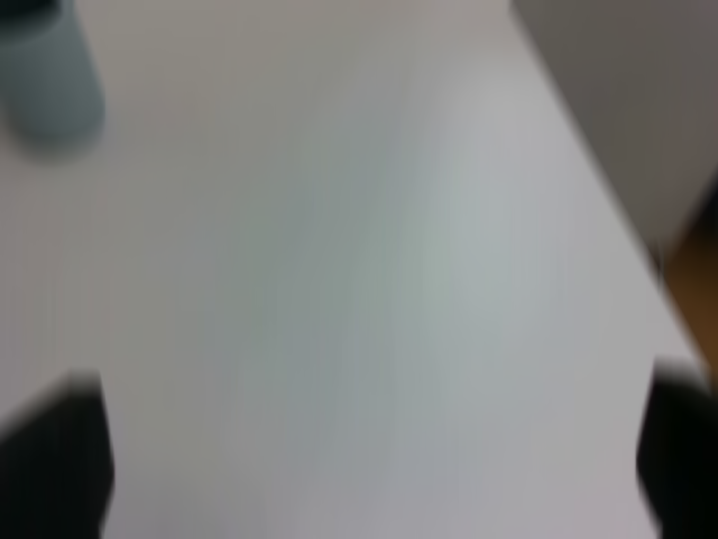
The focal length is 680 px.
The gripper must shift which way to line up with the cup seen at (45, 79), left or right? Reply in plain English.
I'm going with left.
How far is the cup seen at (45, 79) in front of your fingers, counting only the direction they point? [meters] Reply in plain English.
Approx. 0.334 m.
